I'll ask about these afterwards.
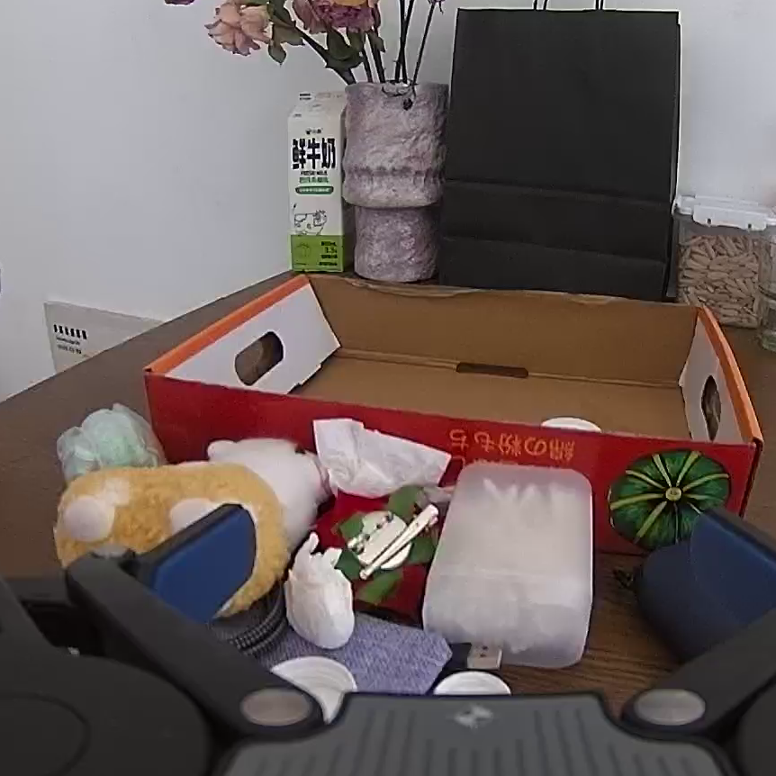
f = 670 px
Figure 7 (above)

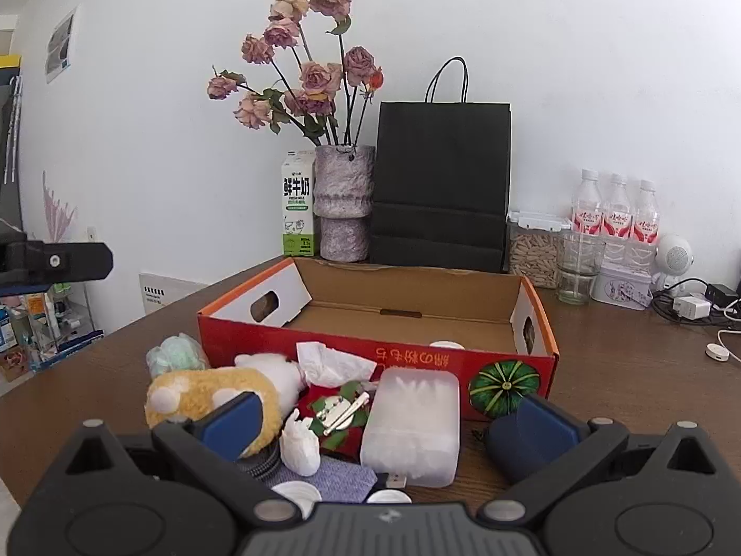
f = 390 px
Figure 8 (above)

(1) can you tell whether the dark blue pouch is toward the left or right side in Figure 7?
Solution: right
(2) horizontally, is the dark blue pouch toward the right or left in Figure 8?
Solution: right
